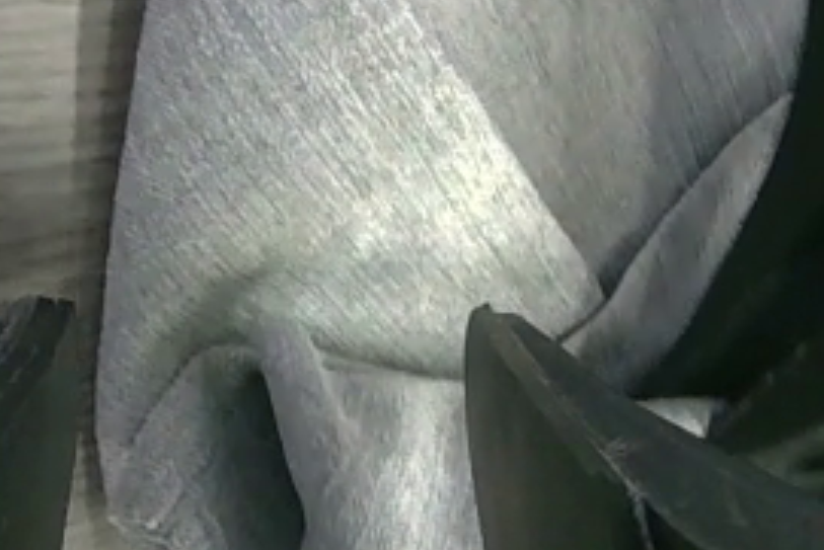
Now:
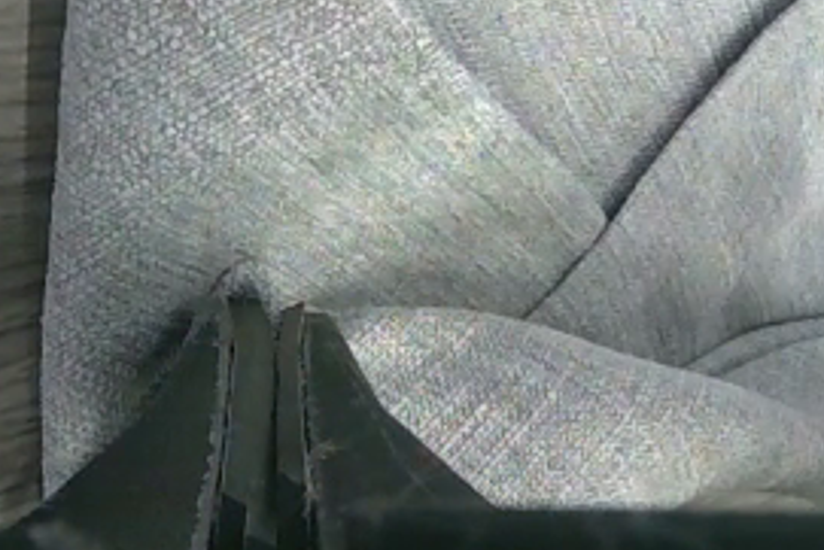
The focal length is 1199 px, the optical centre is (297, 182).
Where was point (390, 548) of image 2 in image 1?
on the gripper
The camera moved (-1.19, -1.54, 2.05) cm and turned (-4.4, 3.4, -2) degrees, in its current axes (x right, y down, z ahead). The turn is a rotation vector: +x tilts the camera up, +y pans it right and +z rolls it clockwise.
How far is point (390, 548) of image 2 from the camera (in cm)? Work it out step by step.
Same point in image 1: it moves with the camera, so can't triangulate
Estimated depth ≈ 3.5 cm
